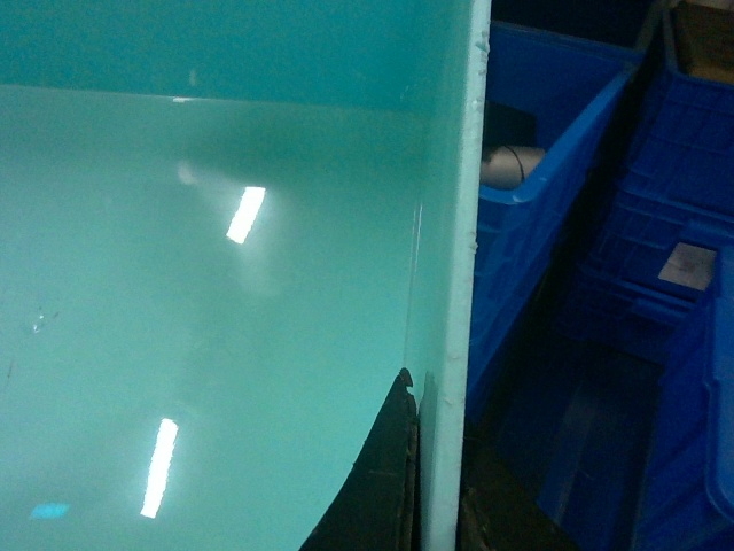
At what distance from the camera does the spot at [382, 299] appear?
17.5 centimetres

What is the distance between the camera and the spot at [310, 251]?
18.1 centimetres

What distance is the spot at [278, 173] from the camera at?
19.1 centimetres

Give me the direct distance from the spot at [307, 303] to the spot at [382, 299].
2.9 centimetres

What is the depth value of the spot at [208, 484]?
15.7 centimetres

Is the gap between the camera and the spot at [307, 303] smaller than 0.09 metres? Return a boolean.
False

